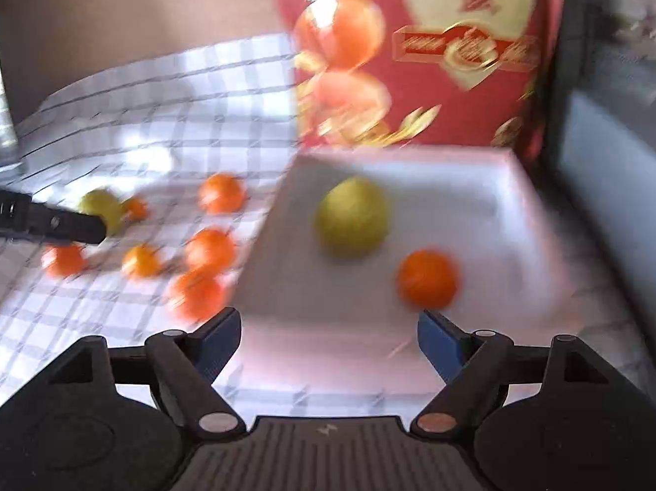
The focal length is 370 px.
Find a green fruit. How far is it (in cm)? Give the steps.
Position in the image: (352, 217)
Edges: (325, 248), (382, 190)
Size in pixels = √((382 - 325)² + (248 - 190)²) = 81 px
Real size ≈ 6.6 cm
Distance = focal length × real size / size in pixels = 370 × 6.6 / 81 = 30.1 cm
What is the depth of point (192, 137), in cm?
41.2
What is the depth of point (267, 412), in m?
0.206
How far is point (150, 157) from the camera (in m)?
0.410
